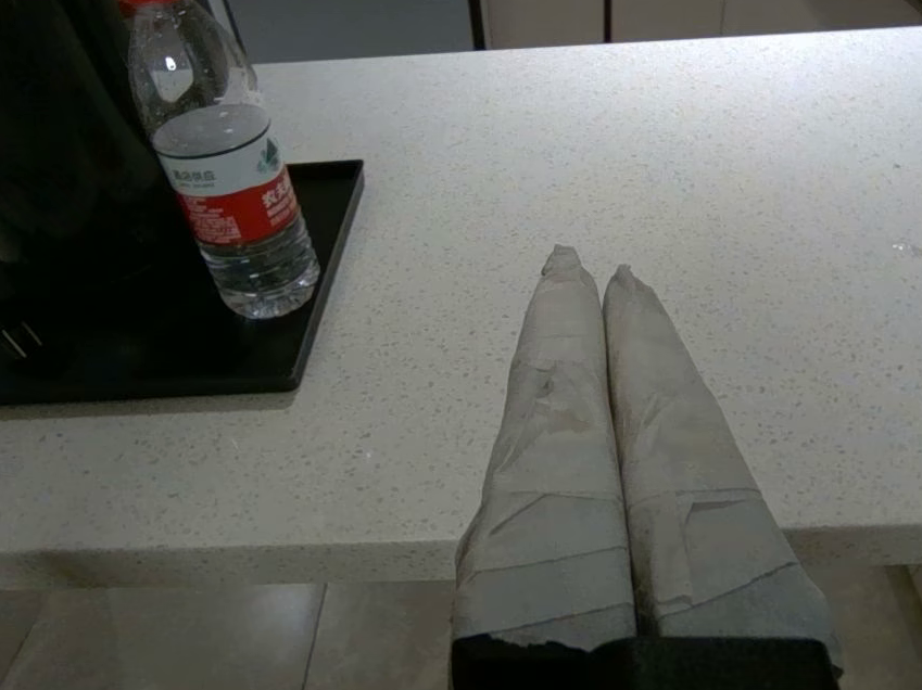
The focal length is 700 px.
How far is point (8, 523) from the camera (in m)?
0.34
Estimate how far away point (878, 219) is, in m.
0.47
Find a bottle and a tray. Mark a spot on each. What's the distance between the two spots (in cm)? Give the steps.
Bottle: at (205, 120), depth ≈ 35.2 cm
Tray: at (162, 345), depth ≈ 41.4 cm
Offset in the image plane ≈ 12.7 cm
Depth offset = 41.4 − 35.2 = 6.2 cm
Distance = √(offset in the image plane² + depth offset²) = √(12.7² + 6.2²) = 14.1 cm
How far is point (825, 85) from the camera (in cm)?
61.1
